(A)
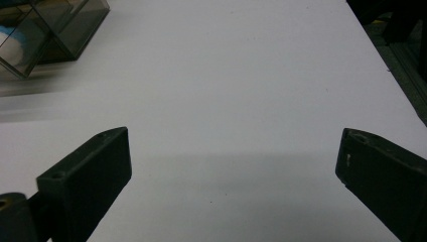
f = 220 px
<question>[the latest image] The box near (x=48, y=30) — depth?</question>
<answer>9.5 inches</answer>
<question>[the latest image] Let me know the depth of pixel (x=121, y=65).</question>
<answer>10.0 inches</answer>
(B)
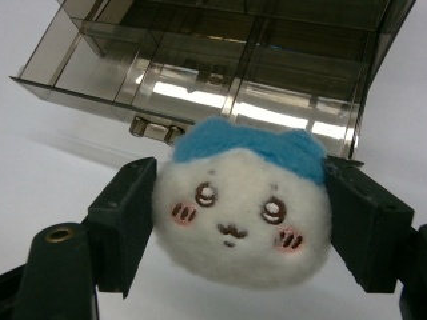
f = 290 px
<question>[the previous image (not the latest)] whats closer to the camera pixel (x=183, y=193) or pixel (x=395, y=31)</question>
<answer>pixel (x=183, y=193)</answer>
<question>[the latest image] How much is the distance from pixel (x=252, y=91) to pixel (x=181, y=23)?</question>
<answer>2.8 inches</answer>
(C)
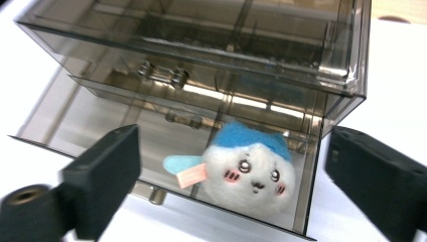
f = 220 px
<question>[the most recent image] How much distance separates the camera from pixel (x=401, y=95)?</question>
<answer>8.4 inches</answer>
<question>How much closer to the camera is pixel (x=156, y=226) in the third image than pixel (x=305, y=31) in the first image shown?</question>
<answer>1.8 inches</answer>
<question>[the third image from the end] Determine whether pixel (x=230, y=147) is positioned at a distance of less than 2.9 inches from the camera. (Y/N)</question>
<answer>N</answer>
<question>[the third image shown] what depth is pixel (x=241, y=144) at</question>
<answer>5.3 inches</answer>
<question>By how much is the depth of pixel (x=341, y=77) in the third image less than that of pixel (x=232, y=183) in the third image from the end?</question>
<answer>1.3 inches</answer>
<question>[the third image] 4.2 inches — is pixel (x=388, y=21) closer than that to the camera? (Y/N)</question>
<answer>N</answer>
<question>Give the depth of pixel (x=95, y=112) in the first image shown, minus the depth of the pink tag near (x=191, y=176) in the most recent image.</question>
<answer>3.1 inches</answer>
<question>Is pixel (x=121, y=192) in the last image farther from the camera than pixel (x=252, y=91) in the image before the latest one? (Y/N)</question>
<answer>N</answer>
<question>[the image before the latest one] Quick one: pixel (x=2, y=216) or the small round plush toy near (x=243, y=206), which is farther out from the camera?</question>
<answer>pixel (x=2, y=216)</answer>
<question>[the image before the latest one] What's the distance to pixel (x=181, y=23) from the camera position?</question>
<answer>7.9 inches</answer>
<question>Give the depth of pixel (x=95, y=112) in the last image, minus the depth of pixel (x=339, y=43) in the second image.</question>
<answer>3.0 inches</answer>
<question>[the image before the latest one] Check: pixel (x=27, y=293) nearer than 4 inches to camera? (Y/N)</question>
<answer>Y</answer>
